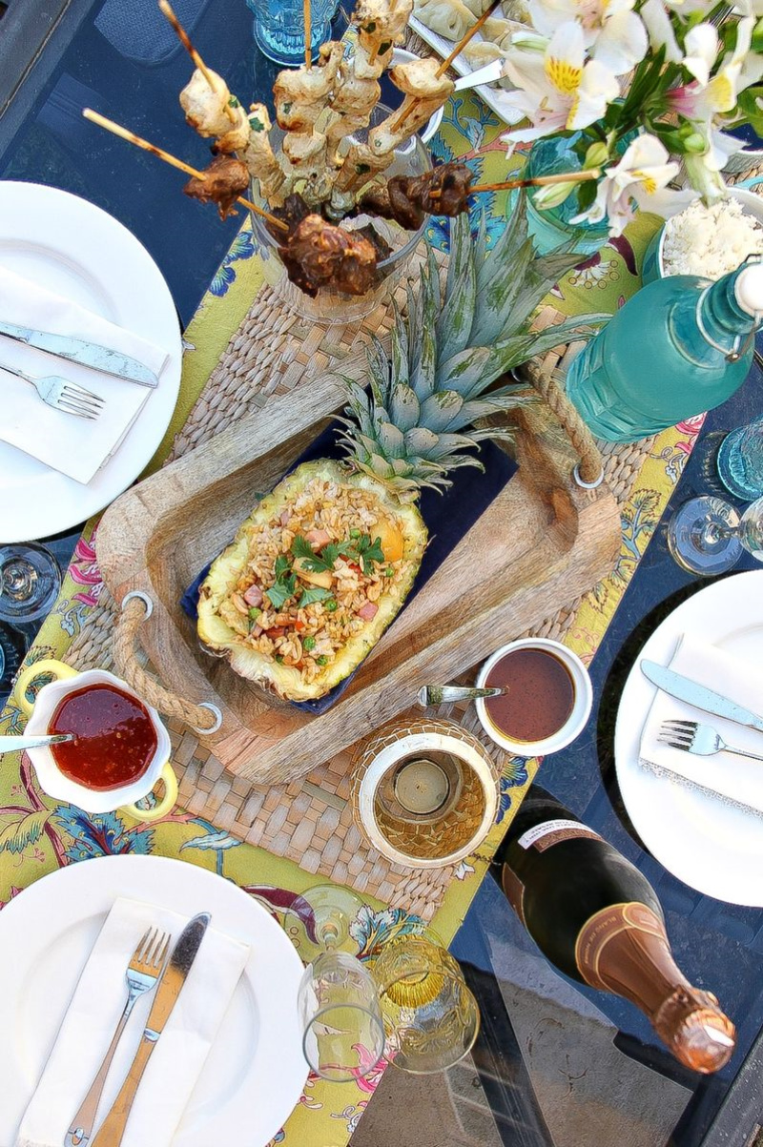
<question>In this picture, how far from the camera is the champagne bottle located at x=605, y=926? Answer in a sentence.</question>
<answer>I'd estimate 84.4 centimetres.</answer>
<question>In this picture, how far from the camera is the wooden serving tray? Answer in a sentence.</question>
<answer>I'd estimate 93.9 centimetres.</answer>
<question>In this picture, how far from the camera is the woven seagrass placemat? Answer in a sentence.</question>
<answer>I'd estimate 94.0 centimetres.</answer>
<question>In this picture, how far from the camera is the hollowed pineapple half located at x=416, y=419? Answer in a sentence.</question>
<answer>I'd estimate 82.9 centimetres.</answer>
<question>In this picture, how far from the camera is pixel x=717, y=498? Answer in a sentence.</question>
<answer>I'd estimate 99.1 centimetres.</answer>
